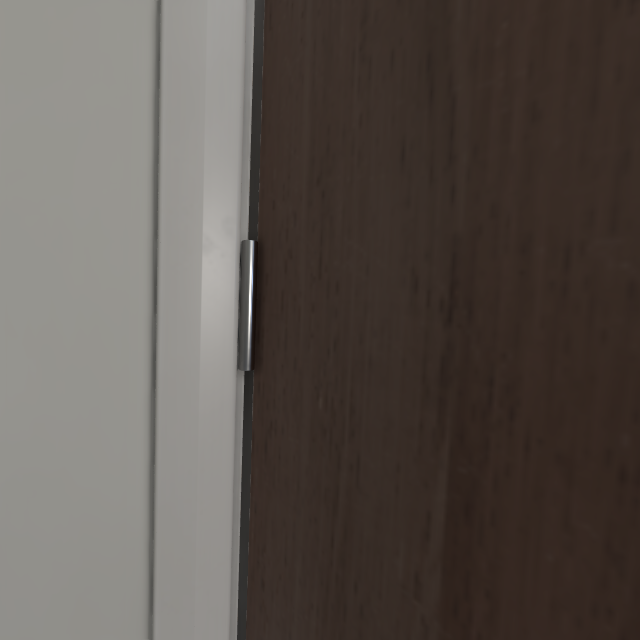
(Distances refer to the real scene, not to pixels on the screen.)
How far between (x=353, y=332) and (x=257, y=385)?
91mm

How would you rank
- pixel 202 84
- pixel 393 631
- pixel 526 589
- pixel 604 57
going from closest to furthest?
pixel 604 57 < pixel 526 589 < pixel 393 631 < pixel 202 84

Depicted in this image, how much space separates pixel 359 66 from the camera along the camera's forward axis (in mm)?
203

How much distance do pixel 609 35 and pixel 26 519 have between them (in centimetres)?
38.2

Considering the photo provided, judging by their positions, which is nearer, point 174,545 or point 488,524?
point 488,524

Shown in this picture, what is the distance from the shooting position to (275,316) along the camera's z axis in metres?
0.248

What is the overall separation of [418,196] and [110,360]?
21.1cm

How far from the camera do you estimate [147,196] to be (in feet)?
0.784

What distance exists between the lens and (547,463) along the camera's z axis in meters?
0.151

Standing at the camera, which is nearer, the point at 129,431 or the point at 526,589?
the point at 526,589

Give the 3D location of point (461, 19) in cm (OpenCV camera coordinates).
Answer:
(6.4, -13.6, 16.8)

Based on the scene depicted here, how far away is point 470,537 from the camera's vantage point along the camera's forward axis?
6.72 inches

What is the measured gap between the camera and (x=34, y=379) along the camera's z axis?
0.229m

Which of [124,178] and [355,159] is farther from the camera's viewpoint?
[124,178]

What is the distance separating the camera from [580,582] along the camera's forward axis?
0.474 feet

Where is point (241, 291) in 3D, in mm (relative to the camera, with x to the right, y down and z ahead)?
(-54, -20, 255)

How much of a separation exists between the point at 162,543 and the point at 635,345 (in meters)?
0.279

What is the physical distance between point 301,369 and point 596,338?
5.97 inches

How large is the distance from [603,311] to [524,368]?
35mm

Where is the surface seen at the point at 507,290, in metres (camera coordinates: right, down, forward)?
(0.080, -0.013, 0.159)

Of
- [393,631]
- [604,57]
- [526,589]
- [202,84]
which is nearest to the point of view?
[604,57]

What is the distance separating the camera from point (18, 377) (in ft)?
0.742

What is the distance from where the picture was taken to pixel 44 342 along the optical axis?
0.229m
